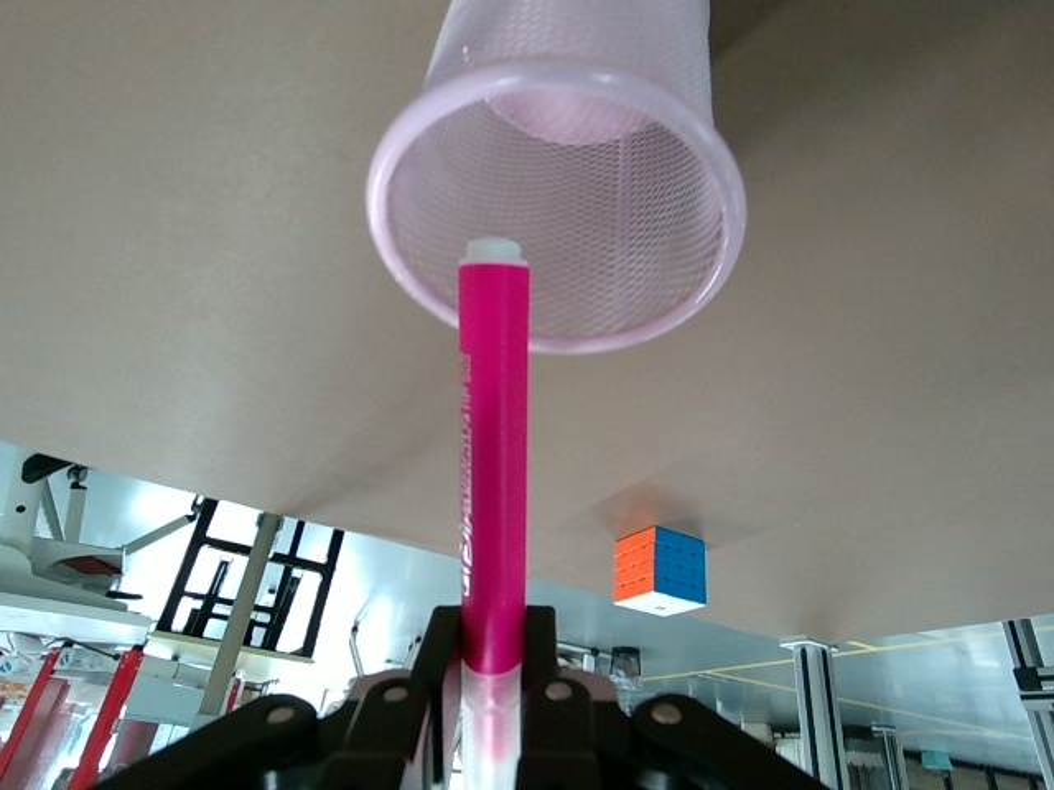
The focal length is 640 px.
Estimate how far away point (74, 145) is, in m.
0.256
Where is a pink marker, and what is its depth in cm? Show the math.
Pixel: (496, 278)
Edges: (463, 514), (526, 514)
Size in the image = 526 - 463 = 63 px
Actual size ≈ 1.3 cm
Depth = focal length * actual size / size in the image = 640 * 1.3 / 63 = 13.2 cm
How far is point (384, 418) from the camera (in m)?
0.435
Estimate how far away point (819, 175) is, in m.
0.239
